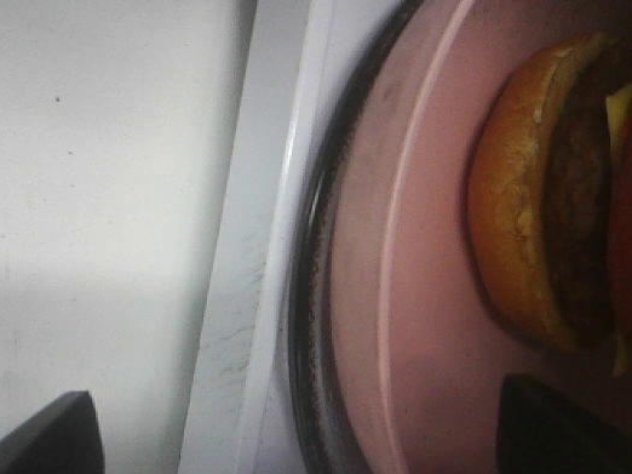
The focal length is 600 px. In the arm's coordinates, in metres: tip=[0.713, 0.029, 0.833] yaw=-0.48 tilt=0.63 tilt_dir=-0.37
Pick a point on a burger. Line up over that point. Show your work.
Burger: at (551, 243)
Where the gripper would land: (123, 304)
Gap right in the image ≈ 0.101 m
Gap up in the image ≈ 0.021 m
Image right, in the arm's axes = (cos(yaw), sin(yaw)) = (cos(-0.48), sin(-0.48)) = (0.887, -0.462)
Image up, in the arm's axes = (-sin(yaw), cos(yaw)) = (0.462, 0.887)
Move = gap right × image right + gap up × image up = 0.101 × (0.887, -0.462) + 0.021 × (0.462, 0.887) = (0.099, -0.028) m
New position = tip + move = (0.713, 0.029) + (0.099, -0.028) = (0.812, 0.001) m
Length of the move = √(0.099² + (-0.028)²) = 0.103 m
Lined up before moving (within 0.02 m)? 0.103 ≥ 0.02, so no
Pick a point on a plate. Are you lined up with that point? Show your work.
Plate: at (411, 363)
Where the gripper would land: (123, 304)
Gap right in the image ≈ 0.075 m
Gap up in the image ≈ -0.022 m
Image right, in the arm's axes = (cos(yaw), sin(yaw)) = (cos(-0.48), sin(-0.48)) = (0.887, -0.462)
Image up, in the arm's axes = (-sin(yaw), cos(yaw)) = (0.462, 0.887)
Move = gap right × image right + gap up × image up = 0.075 × (0.887, -0.462) + (-0.022) × (0.462, 0.887) = (0.056, -0.054) m
New position = tip + move = (0.713, 0.029) + (0.056, -0.054) = (0.769, -0.025) m
Length of the move = √(0.056² + (-0.054)²) = 0.078 m
Lined up (within 0.02 m)? 0.078 ≥ 0.02, so no
